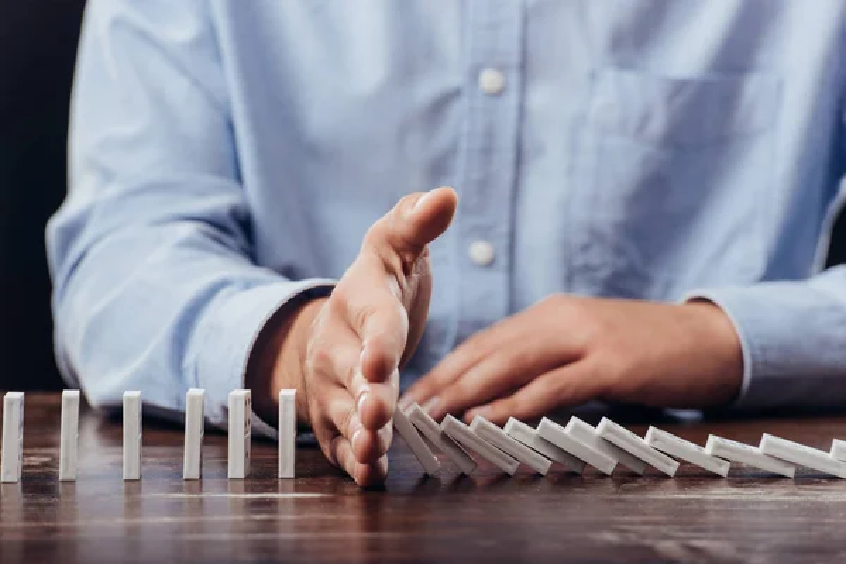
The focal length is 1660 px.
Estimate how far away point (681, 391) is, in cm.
117.2
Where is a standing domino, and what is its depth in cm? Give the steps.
Pixel: (240, 433)
Opposite edges: (238, 478), (241, 389)
Span in pixels = √((241 - 238)² + (478 - 389)²) = 89 px
Physical span ≈ 4.5 cm
Depth = focal length · physical span / span in pixels = 1660 · 4.5 / 89 = 83.9 cm
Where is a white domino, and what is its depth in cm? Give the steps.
Pixel: (748, 456)
Opposite edges: (708, 442), (795, 471)
Span in pixels = √((795 - 708)² + (471 - 442)²) = 92 px
Physical span ≈ 4.9 cm
Depth = focal length · physical span / span in pixels = 1660 · 4.9 / 92 = 88.4 cm
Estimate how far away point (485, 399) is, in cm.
110.8
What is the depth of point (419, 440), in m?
0.852
